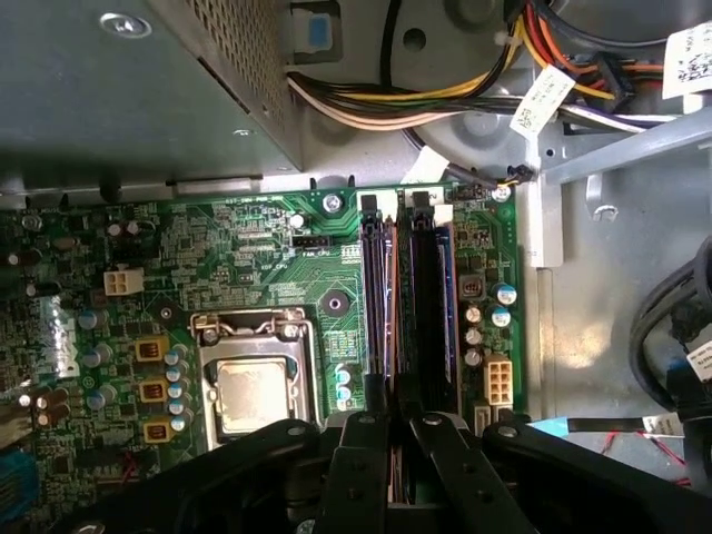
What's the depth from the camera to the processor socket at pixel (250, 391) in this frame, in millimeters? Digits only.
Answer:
191
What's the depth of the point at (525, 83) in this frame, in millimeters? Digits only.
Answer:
191
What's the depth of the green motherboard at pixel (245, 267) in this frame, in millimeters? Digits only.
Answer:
192
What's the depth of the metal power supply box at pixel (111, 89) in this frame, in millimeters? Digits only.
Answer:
84
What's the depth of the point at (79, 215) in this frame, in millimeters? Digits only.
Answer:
192
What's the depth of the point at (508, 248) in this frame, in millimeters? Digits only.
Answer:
190
